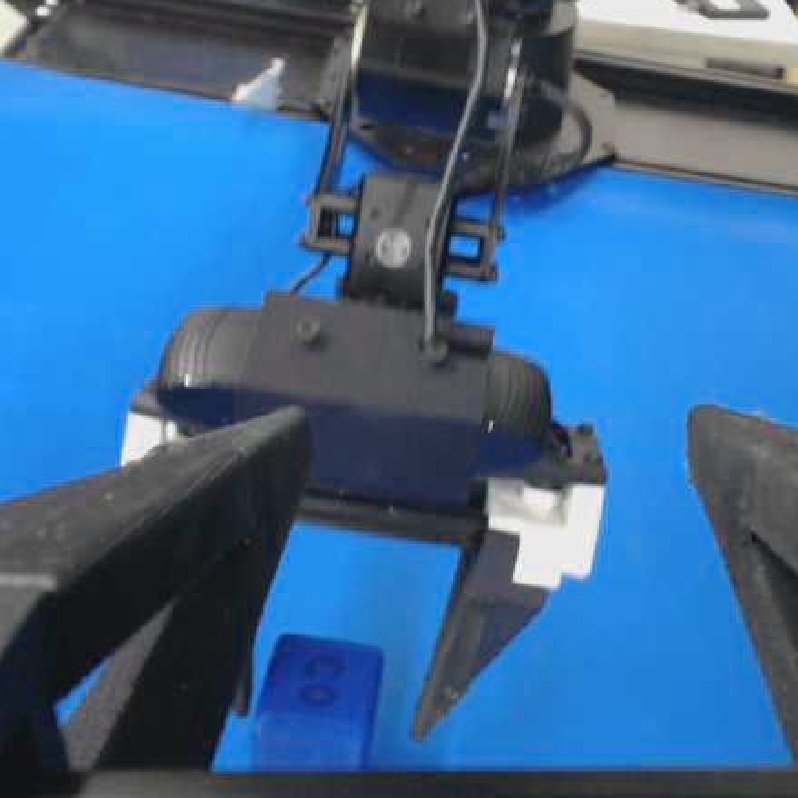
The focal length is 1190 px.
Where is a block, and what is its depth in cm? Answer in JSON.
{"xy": [320, 698], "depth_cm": 37.1}
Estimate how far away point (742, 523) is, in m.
0.135
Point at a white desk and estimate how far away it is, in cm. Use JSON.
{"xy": [671, 35], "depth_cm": 115.0}
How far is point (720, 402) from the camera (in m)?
0.627
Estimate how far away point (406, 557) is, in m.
0.502
